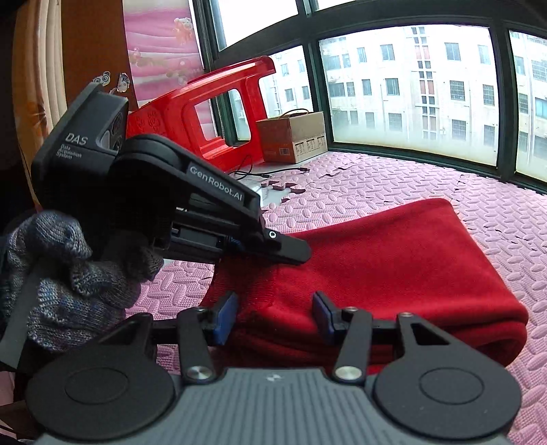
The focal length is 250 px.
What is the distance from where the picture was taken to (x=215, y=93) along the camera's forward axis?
64.6 centimetres

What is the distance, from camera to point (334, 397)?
47 mm

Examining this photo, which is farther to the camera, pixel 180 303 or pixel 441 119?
pixel 441 119

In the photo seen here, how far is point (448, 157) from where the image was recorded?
0.550 meters

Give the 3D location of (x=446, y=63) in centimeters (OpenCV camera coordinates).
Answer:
(45.0, -45.0, 42.4)

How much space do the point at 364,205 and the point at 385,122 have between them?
441 mm

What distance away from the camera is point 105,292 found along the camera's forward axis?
0.357 ft

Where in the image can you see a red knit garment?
[386, 260]

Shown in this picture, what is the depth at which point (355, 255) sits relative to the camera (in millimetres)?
191

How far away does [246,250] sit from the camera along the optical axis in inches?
6.94

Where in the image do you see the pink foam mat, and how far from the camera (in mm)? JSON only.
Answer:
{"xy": [393, 178], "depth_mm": 483}

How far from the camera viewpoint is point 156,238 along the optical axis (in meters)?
0.141

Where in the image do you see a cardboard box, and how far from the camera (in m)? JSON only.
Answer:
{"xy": [294, 137], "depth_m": 0.705}

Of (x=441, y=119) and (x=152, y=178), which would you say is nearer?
(x=152, y=178)

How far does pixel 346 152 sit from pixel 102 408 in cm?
84.2

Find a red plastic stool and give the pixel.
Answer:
(205, 116)

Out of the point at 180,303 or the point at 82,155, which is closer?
the point at 82,155

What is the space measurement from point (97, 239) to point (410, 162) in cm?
68.1

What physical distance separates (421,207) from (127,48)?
4.134 ft

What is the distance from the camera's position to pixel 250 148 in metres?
0.795

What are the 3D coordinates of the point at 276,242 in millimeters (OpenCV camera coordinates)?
(2, 4, 174)
